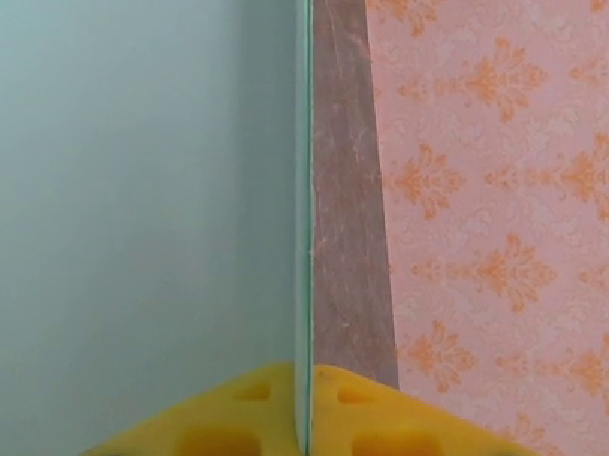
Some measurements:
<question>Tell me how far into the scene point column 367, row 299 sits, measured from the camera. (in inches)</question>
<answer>17.4 in.</answer>
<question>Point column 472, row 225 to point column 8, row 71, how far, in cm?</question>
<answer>35.8 cm.</answer>
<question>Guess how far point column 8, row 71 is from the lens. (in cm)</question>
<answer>16.1 cm.</answer>
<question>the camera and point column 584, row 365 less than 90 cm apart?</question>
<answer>Yes.</answer>
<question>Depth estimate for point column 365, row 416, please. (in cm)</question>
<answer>7.6 cm.</answer>
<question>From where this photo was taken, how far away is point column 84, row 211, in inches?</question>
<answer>5.7 in.</answer>
